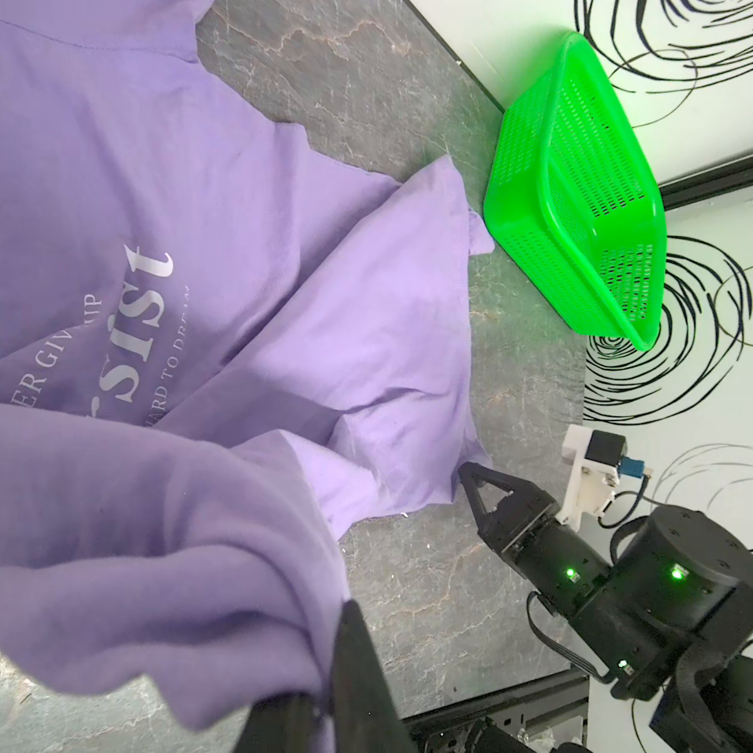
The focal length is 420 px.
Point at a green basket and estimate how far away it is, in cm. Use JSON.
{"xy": [575, 215], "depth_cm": 69.2}
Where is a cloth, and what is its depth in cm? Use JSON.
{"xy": [94, 346], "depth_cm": 26.8}
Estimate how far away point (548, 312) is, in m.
0.64
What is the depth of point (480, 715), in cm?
47.9
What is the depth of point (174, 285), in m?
0.30
